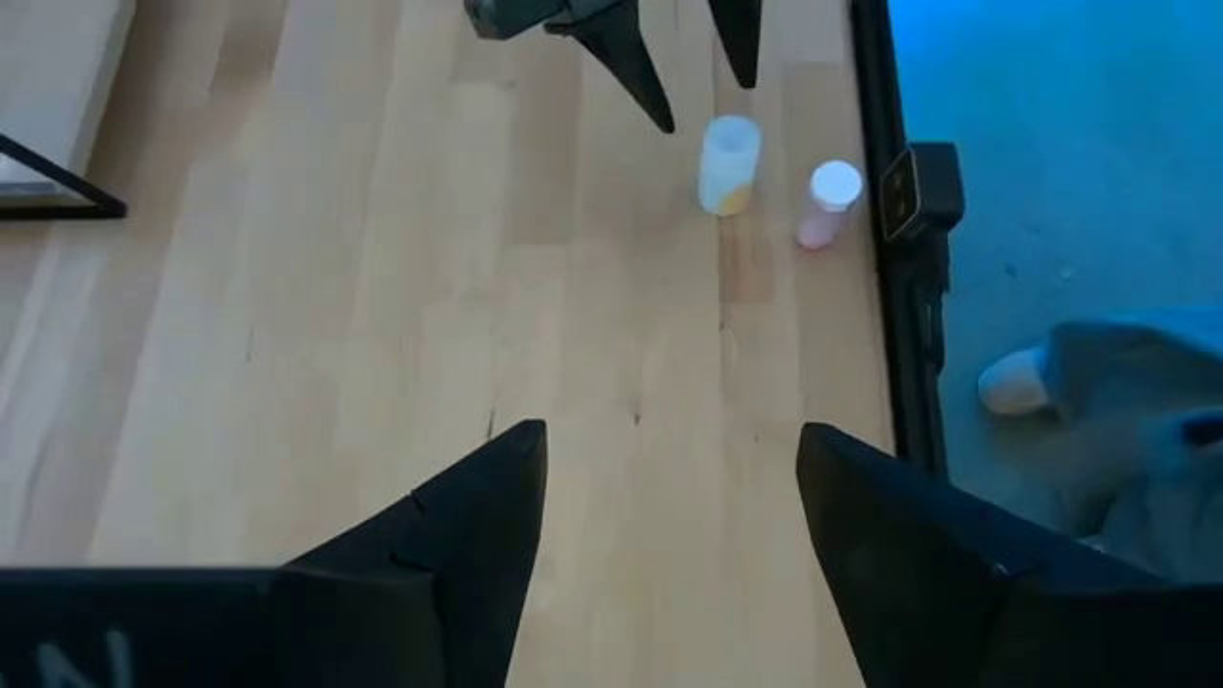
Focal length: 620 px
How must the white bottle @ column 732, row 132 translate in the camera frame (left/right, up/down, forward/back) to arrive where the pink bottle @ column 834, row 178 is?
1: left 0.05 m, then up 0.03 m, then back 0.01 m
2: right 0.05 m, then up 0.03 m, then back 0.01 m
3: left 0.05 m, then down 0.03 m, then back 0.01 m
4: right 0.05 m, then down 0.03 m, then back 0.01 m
4
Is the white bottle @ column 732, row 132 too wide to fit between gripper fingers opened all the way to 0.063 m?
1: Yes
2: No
2
